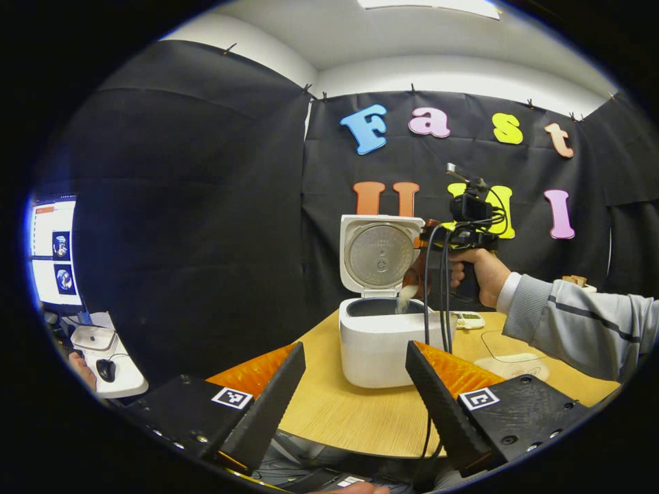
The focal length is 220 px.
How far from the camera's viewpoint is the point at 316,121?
1112 millimetres

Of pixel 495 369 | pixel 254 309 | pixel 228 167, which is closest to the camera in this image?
pixel 495 369

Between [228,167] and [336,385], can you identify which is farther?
[228,167]

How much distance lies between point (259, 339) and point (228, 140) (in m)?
0.990

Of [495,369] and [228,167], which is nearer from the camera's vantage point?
[495,369]

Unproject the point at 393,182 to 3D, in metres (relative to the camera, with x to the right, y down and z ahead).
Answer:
(0.304, -0.363, 0.993)

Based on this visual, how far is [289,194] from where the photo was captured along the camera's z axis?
1050mm

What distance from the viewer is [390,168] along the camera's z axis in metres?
0.995

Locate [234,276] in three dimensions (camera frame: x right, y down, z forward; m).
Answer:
(-0.393, 0.134, 0.832)

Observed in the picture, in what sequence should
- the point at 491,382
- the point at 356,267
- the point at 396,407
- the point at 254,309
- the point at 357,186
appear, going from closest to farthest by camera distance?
the point at 491,382, the point at 396,407, the point at 356,267, the point at 254,309, the point at 357,186

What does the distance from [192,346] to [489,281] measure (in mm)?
959

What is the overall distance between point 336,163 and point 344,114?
0.382 metres

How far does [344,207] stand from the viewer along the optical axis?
41.93 inches

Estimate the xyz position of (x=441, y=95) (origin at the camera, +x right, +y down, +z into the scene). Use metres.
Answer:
(0.580, -0.999, 0.830)

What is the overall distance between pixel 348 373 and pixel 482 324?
53.7 cm

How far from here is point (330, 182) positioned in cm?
108.9

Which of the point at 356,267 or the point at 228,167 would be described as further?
the point at 228,167

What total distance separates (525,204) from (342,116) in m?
1.134

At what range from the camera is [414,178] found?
37.51 inches

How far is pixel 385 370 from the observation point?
33.9cm

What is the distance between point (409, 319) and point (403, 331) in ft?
0.150

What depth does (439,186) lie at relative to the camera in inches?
35.70

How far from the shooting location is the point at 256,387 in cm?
8.6
